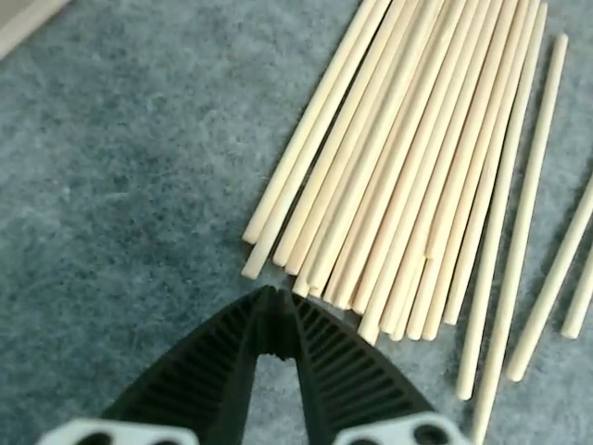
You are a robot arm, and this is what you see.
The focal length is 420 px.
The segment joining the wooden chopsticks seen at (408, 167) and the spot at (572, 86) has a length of 122 millimeters.
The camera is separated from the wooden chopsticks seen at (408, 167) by 182 millimeters.
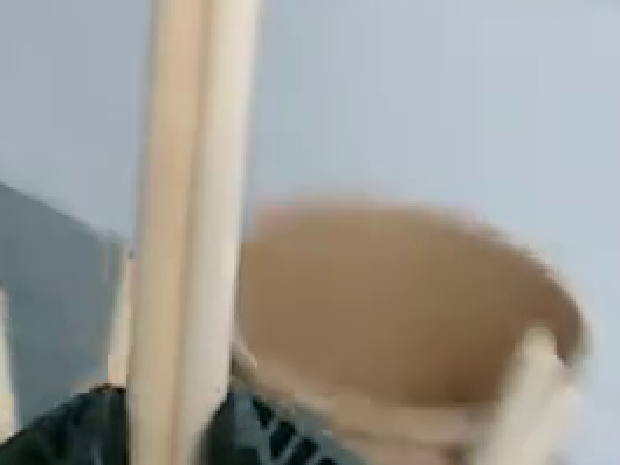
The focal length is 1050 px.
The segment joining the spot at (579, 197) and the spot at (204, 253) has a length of 322 millimeters.
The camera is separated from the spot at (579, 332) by 193 millimeters.
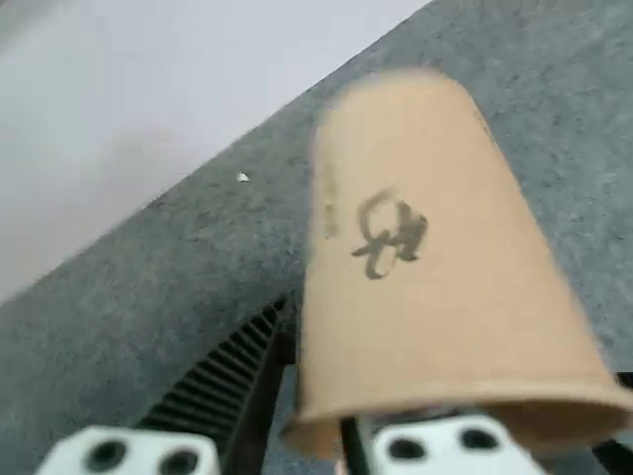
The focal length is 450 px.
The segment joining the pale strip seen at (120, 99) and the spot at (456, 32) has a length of 333 millimeters.
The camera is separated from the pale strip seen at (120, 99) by 380 millimeters.
